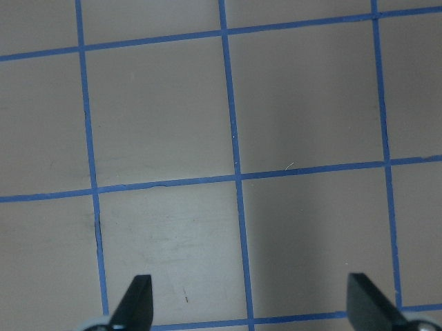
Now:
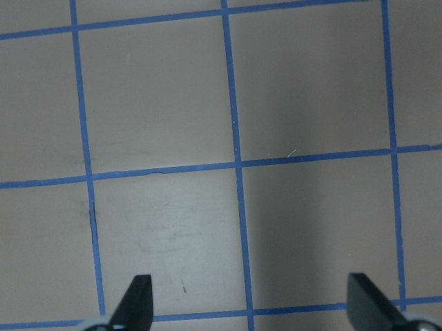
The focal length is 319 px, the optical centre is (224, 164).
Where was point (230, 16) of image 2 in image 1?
[229, 36]
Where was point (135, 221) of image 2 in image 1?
[139, 233]
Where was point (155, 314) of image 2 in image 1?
[157, 323]
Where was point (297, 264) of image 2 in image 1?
[296, 273]
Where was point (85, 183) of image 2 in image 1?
[90, 196]
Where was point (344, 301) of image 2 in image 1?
[343, 308]
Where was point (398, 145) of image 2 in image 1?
[391, 158]
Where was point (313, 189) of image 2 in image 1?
[310, 200]
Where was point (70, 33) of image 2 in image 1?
[77, 53]
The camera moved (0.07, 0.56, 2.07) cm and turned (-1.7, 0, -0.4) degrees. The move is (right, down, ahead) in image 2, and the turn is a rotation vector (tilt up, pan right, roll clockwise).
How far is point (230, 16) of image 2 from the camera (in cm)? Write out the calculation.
Match in image 1: (229, 36)
Lens distortion: small
Corrected for the turn = (229, 36) rotated by (1.7, 0, 0.4) degrees = (230, 25)
Parallax in y = 25 − 16 = 9 px, too small to triangulate
Depth ≈ 50.0 cm
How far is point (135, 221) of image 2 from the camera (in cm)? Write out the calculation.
Match in image 1: (139, 233)
Lens distortion: small
Corrected for the turn = (139, 233) rotated by (1.7, 0, 0.4) degrees = (139, 223)
Parallax in x = 139 − 135 = 4 px, too small to triangulate
Depth ≈ 51.8 cm
